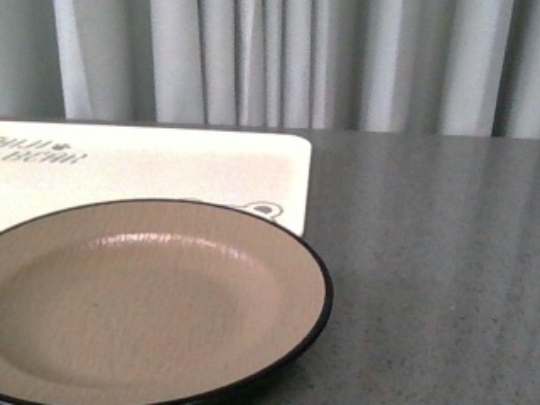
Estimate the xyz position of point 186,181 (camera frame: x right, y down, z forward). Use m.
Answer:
(-0.079, -0.019, 0.649)

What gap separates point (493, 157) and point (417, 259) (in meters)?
0.268

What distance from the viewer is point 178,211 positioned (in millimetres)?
469

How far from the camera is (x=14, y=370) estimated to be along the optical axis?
1.074ft

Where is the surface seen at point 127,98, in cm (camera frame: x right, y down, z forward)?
(-17.3, -12.4, 83.8)

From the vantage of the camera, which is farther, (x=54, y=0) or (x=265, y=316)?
(x=54, y=0)

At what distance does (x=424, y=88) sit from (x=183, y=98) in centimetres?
28.4

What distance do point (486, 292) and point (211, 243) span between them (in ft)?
0.643

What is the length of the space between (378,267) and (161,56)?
41.1 centimetres

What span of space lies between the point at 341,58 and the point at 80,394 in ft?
1.884

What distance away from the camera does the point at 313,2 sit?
75.0 cm

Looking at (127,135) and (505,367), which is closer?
(505,367)

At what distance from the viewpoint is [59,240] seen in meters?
0.442

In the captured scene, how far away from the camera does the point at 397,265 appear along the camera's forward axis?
0.505 metres

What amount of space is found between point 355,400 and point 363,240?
0.203 meters

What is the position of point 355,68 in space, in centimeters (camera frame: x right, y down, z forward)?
(10.0, -15.4, 81.3)

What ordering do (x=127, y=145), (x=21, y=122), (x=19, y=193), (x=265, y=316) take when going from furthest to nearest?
(x=21, y=122), (x=127, y=145), (x=19, y=193), (x=265, y=316)

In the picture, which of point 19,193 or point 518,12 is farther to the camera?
point 518,12

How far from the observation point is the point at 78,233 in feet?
1.476

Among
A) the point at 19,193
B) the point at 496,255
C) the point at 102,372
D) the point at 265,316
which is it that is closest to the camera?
the point at 102,372

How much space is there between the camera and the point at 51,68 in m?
0.849

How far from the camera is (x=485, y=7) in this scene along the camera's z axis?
75.1 centimetres

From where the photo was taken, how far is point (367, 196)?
2.065ft
